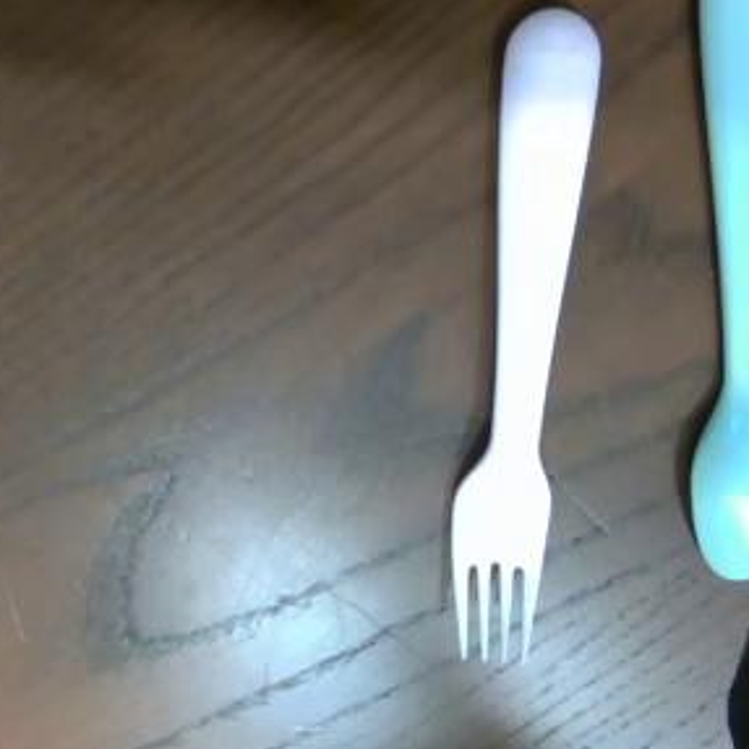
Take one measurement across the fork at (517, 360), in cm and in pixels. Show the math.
Actual span ~ 16.6 cm
Edge pixels: (484, 658), (557, 8)
Apparent span = sqrt((557 - 484)**2 + (658 - 8)**2) = 654 px
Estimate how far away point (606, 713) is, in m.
0.24
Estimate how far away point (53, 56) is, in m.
0.19
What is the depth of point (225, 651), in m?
0.23
